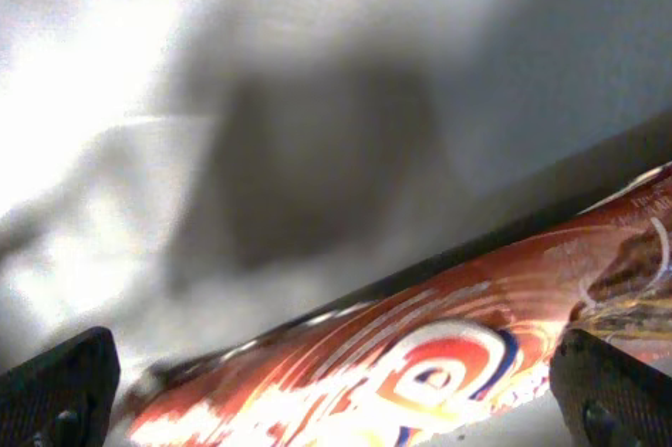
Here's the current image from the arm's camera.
[request] wrist camera vertical offset from the tool axis to the red chocolate bar
[reply] Estimate: 13 millimetres down.
[request] If I wanted my jaws lined up with the red chocolate bar, how far would I slide sideways?
[reply] Roughly 16 millimetres to the right.
[request] How far to go forward till I'm level with the red chocolate bar?
[reply] Approx. 9 millimetres.
